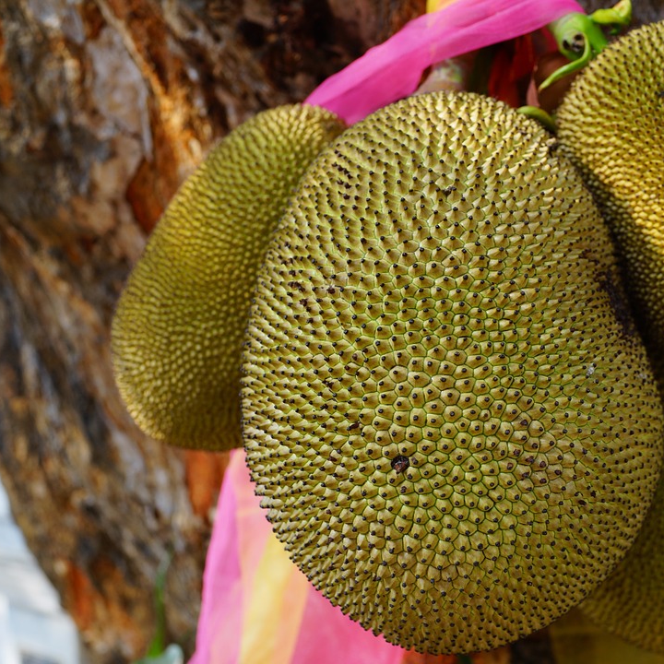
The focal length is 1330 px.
- camera depth of the jackfruit at [449, 381] (cm): 81
- the cluster of jackfruit at [526, 340] depth estimate (cm): 83
- pixel [254, 27] or pixel [532, 295] in front: pixel [532, 295]
- viewer distance to pixel [325, 234] (cm): 88
- camera-to-pixel [642, 49] distance (cm): 96
- the jackfruit at [449, 381] → pixel [642, 49] length (cm): 31
- point-to-point distance the cluster of jackfruit at [526, 340]–pixel [532, 295] (cm): 3
